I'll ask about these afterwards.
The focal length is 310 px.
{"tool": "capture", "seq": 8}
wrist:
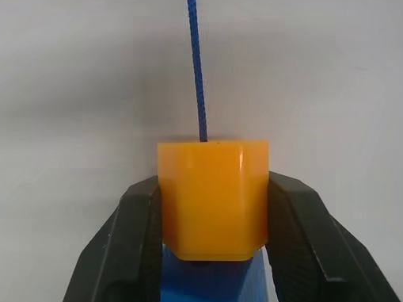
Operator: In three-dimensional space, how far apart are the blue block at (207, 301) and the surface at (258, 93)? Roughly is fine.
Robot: 65mm
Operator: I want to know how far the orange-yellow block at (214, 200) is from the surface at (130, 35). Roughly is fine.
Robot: 64mm
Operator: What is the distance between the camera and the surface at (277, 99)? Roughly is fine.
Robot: 106mm
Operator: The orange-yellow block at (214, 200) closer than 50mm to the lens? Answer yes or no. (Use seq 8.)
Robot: no
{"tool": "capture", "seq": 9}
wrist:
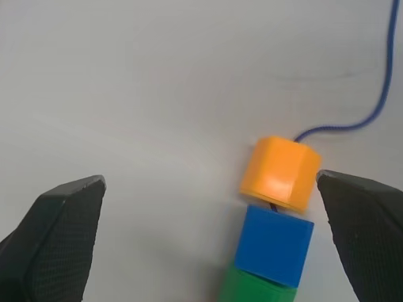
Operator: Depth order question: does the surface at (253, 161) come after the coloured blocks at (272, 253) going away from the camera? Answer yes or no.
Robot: yes
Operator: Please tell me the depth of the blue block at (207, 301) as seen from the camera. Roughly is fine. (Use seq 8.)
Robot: 81mm
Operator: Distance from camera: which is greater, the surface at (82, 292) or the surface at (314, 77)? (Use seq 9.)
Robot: the surface at (314, 77)
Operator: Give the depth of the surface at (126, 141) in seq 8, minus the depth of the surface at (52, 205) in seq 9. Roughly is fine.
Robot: 48mm
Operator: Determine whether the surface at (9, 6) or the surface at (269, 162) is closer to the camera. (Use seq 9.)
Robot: the surface at (269, 162)
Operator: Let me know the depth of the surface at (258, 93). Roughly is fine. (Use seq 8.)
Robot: 105mm
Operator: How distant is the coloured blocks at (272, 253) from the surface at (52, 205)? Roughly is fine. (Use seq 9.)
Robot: 122mm
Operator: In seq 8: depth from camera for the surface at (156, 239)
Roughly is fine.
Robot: 76mm
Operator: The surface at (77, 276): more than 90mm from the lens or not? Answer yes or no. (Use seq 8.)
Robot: no
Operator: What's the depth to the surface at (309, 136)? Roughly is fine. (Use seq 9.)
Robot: 198mm
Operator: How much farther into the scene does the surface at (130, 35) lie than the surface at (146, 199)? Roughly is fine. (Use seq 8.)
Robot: 32mm
